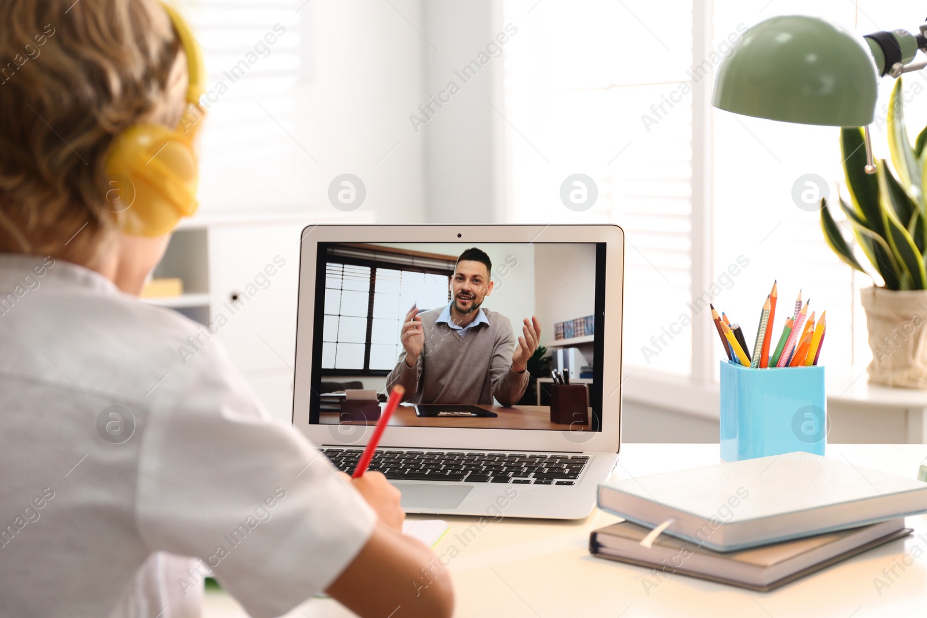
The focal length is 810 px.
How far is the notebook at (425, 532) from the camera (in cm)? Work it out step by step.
Edges: (402, 529), (448, 528)
True size across the line of sight ≈ 5.0 cm
Apparent size = √((448 - 402)² + (529 - 528)²) = 46 px
Distance from the camera = focal length · true size / apparent size = 810 · 5.0 / 46 = 88.0 cm
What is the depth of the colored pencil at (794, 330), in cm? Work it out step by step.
Edges: (809, 299), (780, 367)
True size across the line of sight ≈ 9.5 cm
Apparent size = √((809 - 780)² + (367 - 299)²) = 74 px
Distance from the camera = focal length · true size / apparent size = 810 · 9.5 / 74 = 104.0 cm
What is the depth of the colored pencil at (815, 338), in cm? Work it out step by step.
Edges: (825, 312), (809, 366)
True size across the line of sight ≈ 7.3 cm
Apparent size = √((825 - 809)² + (366 - 312)²) = 56 px
Distance from the camera = focal length · true size / apparent size = 810 · 7.3 / 56 = 105.6 cm
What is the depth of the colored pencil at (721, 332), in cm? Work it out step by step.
Edges: (711, 303), (731, 360)
True size across the line of sight ≈ 8.0 cm
Apparent size = √((731 - 711)² + (360 - 303)²) = 60 px
Distance from the camera = focal length · true size / apparent size = 810 · 8.0 / 60 = 108.0 cm
